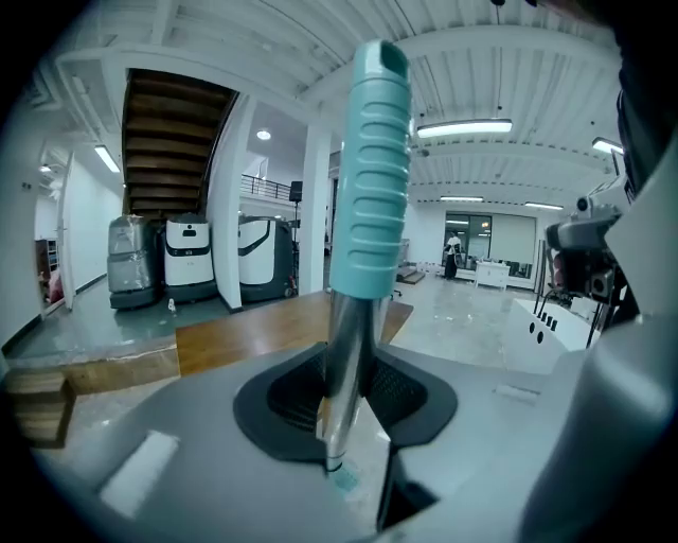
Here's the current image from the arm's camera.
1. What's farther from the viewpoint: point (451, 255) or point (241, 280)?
point (451, 255)
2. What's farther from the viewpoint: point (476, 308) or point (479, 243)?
point (479, 243)
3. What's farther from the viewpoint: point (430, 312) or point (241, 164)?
point (430, 312)
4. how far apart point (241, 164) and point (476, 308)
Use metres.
approximately 4.35 meters
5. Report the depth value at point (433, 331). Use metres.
approximately 1.90 meters
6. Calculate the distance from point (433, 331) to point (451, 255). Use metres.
approximately 4.12 meters
